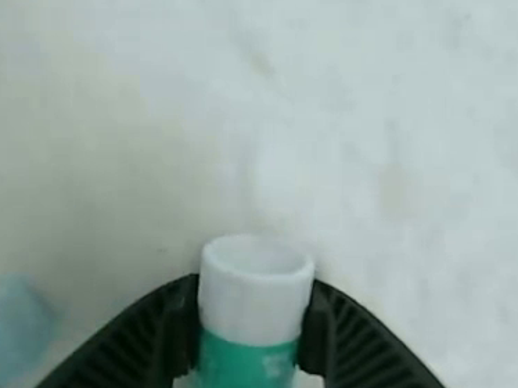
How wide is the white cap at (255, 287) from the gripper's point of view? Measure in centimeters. Approximately 2 cm.
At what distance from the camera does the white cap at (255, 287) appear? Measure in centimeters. I'd estimate 11 cm.
